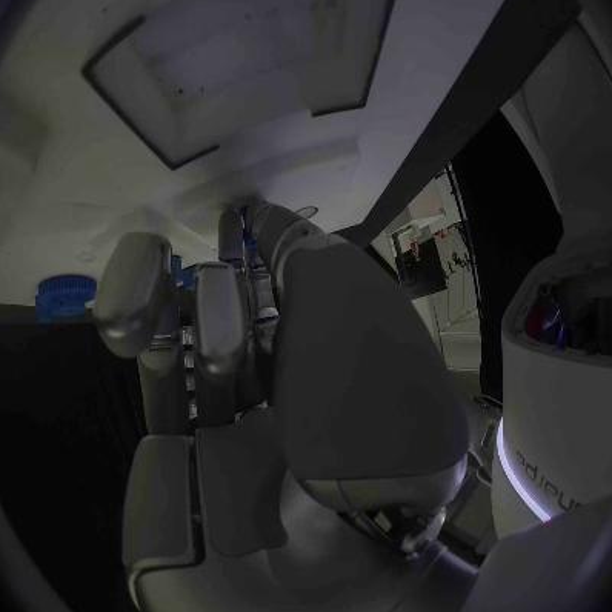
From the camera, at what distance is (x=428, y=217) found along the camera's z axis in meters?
1.353

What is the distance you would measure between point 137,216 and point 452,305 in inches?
156.66

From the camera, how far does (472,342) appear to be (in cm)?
301.2

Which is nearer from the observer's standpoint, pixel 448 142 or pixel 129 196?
pixel 129 196

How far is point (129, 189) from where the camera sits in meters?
0.068

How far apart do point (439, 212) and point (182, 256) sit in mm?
1818

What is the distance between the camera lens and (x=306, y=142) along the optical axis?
8.8 centimetres

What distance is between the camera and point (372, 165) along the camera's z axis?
0.129 m

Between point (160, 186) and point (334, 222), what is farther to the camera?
point (334, 222)

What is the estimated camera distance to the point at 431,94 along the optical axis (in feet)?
0.237

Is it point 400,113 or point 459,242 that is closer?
point 400,113

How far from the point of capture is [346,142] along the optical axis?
96mm

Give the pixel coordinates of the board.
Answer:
[245,51]

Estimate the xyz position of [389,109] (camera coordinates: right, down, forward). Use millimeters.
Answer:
(43, -78, 80)

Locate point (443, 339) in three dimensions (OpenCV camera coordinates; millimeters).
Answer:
(2588, 548, 3419)

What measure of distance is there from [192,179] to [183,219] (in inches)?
1.28

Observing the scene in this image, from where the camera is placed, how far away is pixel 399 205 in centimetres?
24.5

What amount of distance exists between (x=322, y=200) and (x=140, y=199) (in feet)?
0.385
